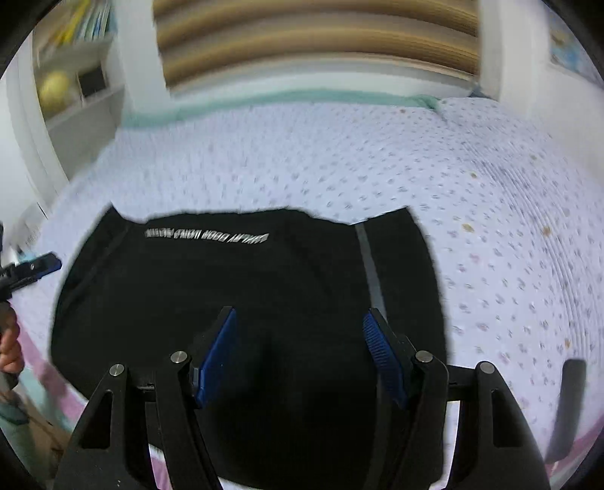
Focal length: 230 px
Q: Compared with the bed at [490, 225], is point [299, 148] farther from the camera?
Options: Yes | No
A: Yes
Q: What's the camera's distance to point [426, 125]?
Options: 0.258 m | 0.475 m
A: 0.475 m
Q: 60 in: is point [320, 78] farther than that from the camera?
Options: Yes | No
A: No
